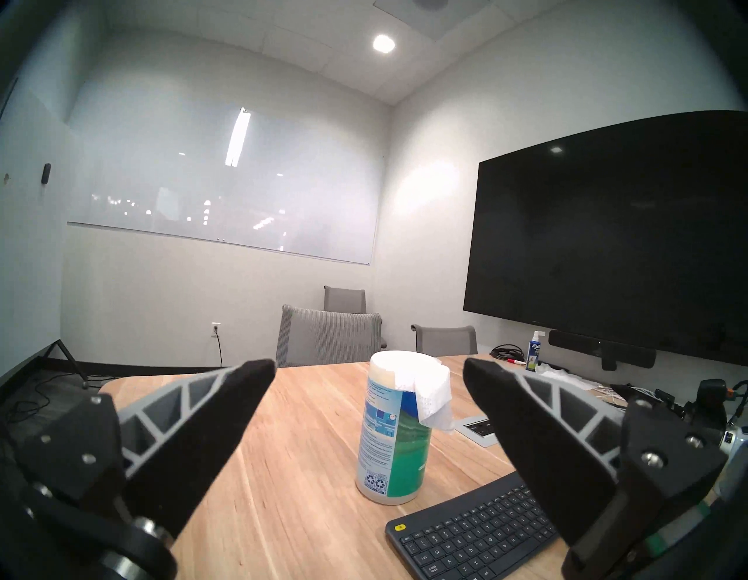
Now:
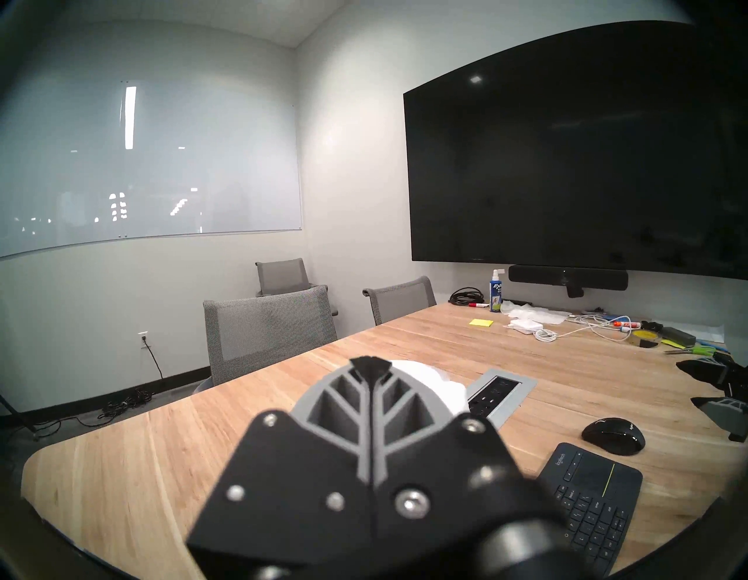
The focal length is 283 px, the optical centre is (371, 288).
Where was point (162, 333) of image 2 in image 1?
[232, 328]
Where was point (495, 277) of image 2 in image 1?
[535, 338]
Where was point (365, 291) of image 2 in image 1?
[413, 326]
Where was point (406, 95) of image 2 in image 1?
[482, 164]
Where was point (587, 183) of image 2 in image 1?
[629, 264]
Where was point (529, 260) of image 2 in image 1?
[569, 328]
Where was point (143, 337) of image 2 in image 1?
[215, 327]
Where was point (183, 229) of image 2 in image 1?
[266, 244]
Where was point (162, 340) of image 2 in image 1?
[230, 335]
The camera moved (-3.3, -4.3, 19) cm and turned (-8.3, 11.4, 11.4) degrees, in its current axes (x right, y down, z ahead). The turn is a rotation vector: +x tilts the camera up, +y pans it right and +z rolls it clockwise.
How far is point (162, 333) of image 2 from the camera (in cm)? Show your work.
Same point in image 1: (232, 328)
Lens distortion: too large to triangulate
Depth ≈ 201.4 cm
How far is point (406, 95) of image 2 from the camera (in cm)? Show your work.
Same point in image 1: (482, 164)
Lens distortion: too large to triangulate
Depth ≈ 148.0 cm
